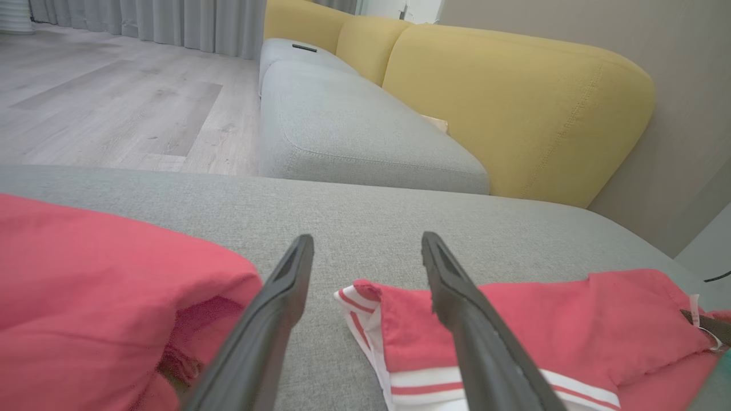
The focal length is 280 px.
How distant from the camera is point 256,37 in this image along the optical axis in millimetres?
2996

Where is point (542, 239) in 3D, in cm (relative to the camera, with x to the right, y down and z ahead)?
(23.4, 2.8, 36.5)

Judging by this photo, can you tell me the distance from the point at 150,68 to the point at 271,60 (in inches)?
46.42

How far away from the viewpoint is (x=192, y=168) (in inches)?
38.78

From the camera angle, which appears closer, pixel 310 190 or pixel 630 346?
pixel 630 346

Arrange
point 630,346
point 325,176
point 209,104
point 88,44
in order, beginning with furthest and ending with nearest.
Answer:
point 88,44
point 209,104
point 325,176
point 630,346

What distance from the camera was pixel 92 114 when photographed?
1.129m

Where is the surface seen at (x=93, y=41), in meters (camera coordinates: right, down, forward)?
(-2.263, -1.472, 2.166)

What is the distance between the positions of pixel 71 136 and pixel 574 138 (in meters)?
1.594

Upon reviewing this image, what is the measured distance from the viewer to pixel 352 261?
0.787 feet

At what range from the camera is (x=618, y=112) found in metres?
0.623

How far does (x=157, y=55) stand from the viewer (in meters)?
2.270

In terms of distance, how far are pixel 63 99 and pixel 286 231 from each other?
1.690 m

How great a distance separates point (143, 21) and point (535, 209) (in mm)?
3792

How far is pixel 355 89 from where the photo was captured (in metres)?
1.003

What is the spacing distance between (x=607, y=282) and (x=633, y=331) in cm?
6.9

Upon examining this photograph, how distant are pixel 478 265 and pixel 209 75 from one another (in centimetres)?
255.6

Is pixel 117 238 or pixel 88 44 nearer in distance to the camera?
pixel 117 238

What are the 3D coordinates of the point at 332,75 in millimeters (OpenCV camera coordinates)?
(-140, -596, 1152)

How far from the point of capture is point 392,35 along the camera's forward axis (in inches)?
57.65

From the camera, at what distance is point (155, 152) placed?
101.2 centimetres

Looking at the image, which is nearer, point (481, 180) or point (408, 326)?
point (408, 326)

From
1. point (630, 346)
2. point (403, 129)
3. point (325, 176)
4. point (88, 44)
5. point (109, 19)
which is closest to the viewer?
point (630, 346)
